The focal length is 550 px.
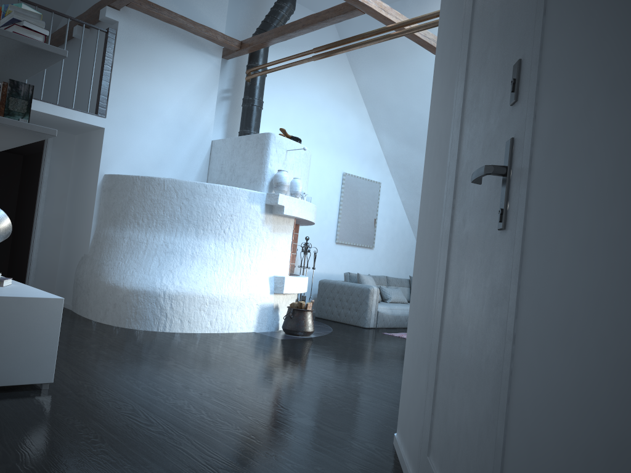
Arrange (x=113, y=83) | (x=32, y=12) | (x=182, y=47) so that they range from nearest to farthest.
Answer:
(x=32, y=12)
(x=113, y=83)
(x=182, y=47)

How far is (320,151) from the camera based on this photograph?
8801 millimetres

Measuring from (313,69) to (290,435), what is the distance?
696 centimetres

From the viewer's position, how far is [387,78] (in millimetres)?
8852

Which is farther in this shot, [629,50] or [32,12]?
[32,12]

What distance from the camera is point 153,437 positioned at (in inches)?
96.4

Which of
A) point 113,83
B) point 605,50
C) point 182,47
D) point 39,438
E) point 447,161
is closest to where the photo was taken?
point 605,50

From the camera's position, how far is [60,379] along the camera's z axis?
325 centimetres

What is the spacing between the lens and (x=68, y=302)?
21.1ft

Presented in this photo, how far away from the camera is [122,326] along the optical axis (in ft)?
17.9

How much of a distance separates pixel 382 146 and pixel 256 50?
3457 mm

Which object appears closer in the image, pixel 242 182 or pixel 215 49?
pixel 242 182

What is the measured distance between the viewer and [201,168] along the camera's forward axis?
23.3 feet

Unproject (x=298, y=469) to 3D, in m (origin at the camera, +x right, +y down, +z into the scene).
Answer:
(-0.07, 0.97, 2.26)

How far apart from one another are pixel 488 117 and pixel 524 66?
330 mm

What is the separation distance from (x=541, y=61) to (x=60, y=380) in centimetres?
311

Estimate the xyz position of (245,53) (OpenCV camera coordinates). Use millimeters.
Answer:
(-923, -2412, 7216)

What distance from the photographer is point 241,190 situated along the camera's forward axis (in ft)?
20.1

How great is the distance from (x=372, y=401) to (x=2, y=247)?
277 inches

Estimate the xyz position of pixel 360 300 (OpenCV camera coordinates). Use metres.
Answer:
(0.65, 0.93, 7.90)

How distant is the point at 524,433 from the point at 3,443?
6.81 ft

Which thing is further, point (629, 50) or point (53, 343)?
point (53, 343)

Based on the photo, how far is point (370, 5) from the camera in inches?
218
